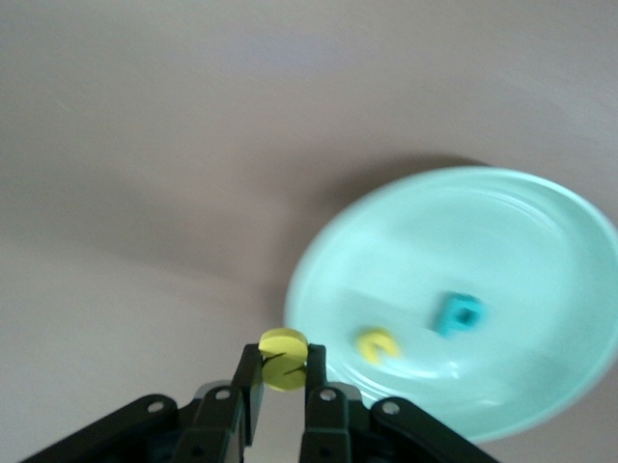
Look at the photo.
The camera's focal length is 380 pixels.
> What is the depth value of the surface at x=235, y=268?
I'd estimate 25 cm.
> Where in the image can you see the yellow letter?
x=283, y=359
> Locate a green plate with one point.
x=541, y=241
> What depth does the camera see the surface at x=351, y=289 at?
24 cm, roughly.
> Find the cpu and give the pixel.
I'd need a view that shows the cpu, and this one doesn't.
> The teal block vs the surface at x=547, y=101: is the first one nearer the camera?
no
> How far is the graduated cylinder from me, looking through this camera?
No graduated cylinder in view, so I can't say.
